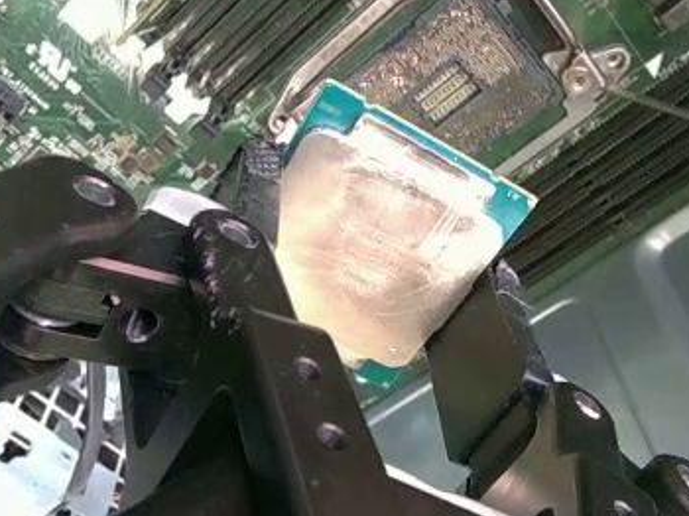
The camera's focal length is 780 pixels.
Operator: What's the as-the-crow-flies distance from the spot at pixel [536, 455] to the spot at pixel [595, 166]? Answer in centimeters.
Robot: 18 cm
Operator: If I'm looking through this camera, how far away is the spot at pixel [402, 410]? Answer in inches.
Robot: 13 in
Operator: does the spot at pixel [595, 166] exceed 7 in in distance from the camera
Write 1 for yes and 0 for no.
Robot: 1
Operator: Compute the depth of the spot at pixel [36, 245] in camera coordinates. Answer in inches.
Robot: 3 in
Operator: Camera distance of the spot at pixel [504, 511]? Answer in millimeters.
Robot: 108 mm
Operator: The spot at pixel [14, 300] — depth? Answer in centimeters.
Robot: 10 cm
